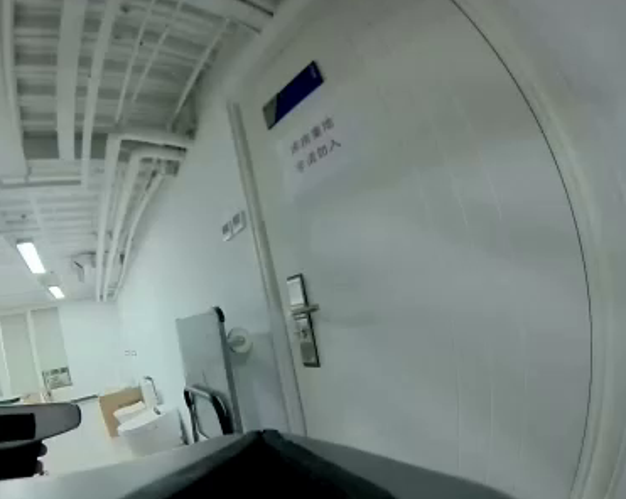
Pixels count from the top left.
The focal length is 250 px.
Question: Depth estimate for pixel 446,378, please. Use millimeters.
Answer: 549

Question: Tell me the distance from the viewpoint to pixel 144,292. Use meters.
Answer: 2.427

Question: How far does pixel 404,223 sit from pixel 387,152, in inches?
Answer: 7.5

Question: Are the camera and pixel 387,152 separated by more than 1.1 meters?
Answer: nope

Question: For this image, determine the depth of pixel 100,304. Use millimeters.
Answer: 4103

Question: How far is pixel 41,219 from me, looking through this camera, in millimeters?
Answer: 1542

